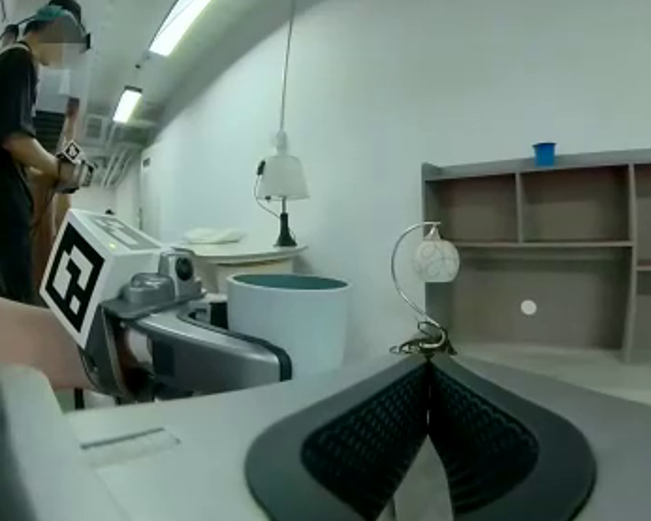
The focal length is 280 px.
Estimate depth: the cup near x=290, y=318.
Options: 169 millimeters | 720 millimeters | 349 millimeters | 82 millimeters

169 millimeters

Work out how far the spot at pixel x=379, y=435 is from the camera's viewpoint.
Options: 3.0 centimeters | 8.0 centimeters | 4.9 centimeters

8.0 centimeters

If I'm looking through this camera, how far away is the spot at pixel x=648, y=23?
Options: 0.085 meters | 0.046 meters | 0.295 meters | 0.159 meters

0.295 meters

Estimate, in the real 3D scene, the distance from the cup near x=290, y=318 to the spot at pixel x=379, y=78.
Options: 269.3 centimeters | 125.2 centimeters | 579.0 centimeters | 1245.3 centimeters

125.2 centimeters

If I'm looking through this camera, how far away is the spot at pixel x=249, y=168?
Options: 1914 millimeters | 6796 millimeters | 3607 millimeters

1914 millimeters

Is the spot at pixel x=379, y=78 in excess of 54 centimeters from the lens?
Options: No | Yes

Yes

